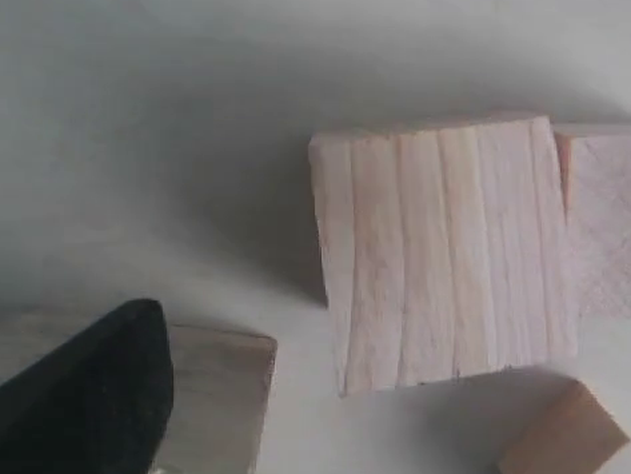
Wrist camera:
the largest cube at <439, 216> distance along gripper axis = 4 cm.
